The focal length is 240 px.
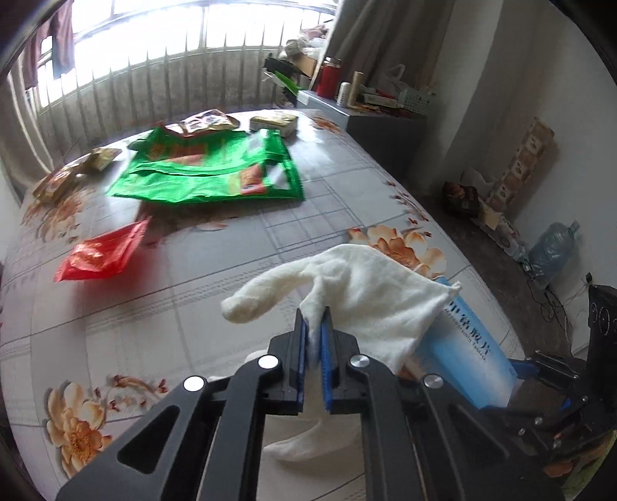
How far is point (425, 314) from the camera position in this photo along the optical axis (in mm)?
147

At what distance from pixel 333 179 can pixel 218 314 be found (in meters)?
0.221

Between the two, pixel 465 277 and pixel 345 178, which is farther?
pixel 345 178

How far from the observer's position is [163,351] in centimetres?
14.4

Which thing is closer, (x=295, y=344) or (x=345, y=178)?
(x=295, y=344)

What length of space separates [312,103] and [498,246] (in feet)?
4.229

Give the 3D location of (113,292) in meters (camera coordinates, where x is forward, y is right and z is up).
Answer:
(0.161, -0.178, -0.030)

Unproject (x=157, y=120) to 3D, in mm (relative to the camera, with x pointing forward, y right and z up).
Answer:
(1380, -1213, 1125)

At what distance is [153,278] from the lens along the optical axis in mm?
179

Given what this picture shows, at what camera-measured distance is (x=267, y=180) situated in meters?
0.259

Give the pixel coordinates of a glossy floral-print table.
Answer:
[216,269]

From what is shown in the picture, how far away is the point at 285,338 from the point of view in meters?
0.096

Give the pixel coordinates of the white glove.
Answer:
(369, 284)

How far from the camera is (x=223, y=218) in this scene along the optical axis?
23.3 cm

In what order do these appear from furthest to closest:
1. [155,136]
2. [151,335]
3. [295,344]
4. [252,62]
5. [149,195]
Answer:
[252,62]
[155,136]
[149,195]
[151,335]
[295,344]

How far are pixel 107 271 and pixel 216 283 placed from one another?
4.27 inches

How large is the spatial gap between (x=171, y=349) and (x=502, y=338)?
31.5 centimetres

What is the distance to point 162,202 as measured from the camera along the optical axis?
0.680ft

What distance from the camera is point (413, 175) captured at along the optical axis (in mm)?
1256
